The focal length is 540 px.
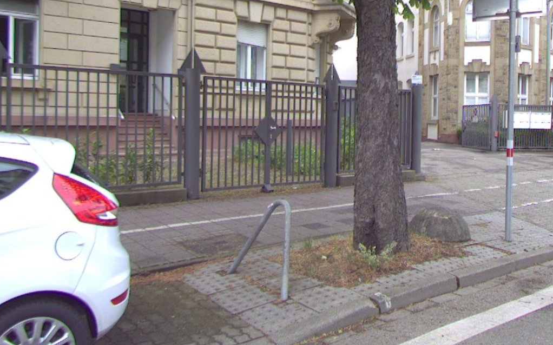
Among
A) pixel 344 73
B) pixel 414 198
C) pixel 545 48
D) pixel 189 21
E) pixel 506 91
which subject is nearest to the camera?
pixel 414 198

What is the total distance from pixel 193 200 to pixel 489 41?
19.9 m

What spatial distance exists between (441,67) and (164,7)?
1600cm

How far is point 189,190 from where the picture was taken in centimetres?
888

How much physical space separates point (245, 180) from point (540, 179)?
709 centimetres

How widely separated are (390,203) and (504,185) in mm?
3911

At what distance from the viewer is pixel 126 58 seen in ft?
52.6

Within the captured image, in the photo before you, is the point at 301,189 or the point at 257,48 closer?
the point at 301,189

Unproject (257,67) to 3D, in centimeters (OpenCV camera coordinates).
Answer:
(-58, -319, 1686)

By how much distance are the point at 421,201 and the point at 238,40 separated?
879 cm

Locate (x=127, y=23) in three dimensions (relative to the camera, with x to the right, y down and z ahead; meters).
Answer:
(-4.32, -4.21, 15.98)

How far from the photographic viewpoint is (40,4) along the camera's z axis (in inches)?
510

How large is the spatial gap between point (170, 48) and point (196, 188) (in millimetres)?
7570

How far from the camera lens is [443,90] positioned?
25360 mm

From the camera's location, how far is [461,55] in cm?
2446

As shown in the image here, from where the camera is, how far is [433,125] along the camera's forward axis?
27105mm

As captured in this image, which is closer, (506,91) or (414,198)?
(414,198)

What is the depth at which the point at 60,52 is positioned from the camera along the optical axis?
1326cm

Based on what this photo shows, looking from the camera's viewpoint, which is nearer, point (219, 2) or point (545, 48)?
point (219, 2)

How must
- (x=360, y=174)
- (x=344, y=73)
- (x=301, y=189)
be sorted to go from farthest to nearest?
(x=344, y=73), (x=301, y=189), (x=360, y=174)

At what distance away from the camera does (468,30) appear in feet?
80.1

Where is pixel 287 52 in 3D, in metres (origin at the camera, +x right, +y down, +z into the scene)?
(0.35, -3.59, 16.59)

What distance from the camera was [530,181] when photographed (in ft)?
38.4
